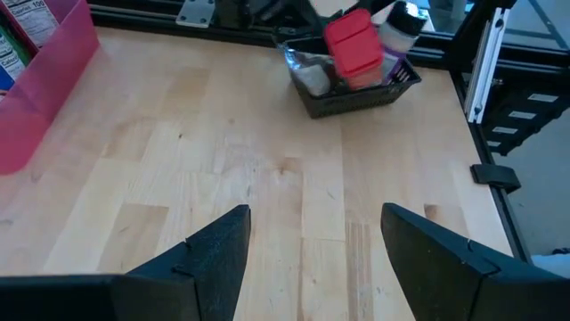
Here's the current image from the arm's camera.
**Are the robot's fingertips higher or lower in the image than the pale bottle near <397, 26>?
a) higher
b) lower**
b

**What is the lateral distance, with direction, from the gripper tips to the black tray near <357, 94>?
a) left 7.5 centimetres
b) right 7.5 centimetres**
b

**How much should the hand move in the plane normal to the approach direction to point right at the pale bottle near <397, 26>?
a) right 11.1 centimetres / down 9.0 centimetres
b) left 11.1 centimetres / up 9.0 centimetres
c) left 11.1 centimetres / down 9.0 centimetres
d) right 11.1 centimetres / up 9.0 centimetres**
d

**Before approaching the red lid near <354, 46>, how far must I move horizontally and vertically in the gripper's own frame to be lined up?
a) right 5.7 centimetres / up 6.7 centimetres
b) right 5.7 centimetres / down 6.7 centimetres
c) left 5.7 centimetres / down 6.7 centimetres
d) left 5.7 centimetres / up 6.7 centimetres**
a

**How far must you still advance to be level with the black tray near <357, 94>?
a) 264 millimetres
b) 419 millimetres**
a

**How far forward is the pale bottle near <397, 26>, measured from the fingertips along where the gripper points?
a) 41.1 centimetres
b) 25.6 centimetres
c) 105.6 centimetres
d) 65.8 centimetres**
b

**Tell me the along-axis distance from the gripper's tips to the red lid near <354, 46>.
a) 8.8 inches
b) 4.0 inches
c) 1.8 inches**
a

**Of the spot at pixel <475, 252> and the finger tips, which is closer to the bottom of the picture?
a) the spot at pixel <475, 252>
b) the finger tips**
a

